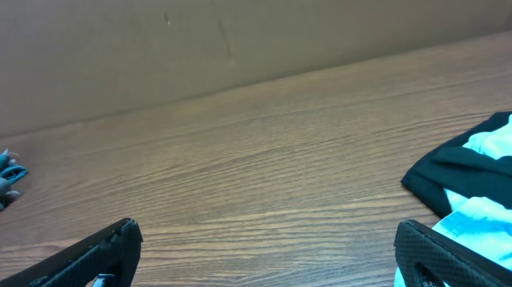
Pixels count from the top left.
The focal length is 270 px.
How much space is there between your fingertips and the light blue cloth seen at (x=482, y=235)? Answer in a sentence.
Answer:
It's 20.6cm.
